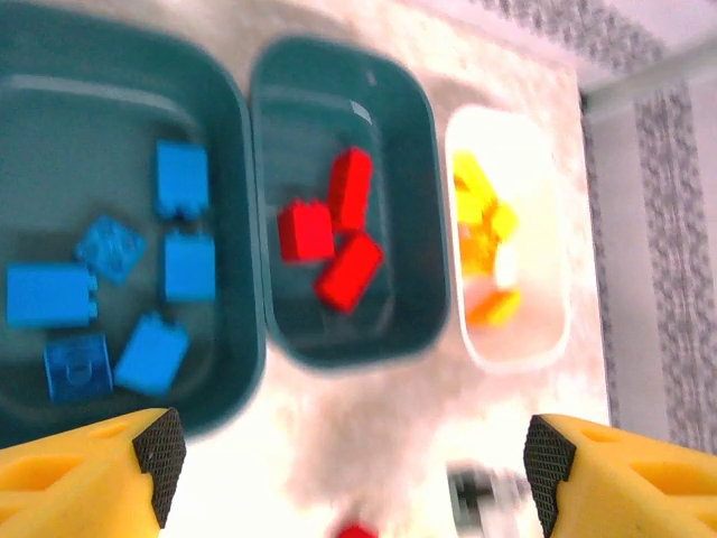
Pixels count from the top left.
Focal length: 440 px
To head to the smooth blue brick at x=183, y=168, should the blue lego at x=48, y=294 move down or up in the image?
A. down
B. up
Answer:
B. up
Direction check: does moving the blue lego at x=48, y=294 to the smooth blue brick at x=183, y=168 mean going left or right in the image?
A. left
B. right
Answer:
B. right
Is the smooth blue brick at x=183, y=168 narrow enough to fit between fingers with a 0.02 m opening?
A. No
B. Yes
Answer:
A. No
